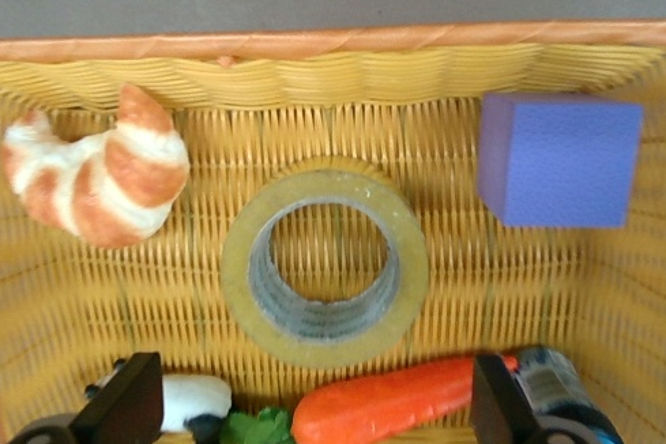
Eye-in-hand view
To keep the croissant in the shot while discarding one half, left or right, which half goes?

Right.

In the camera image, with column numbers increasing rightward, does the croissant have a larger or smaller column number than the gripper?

Smaller.

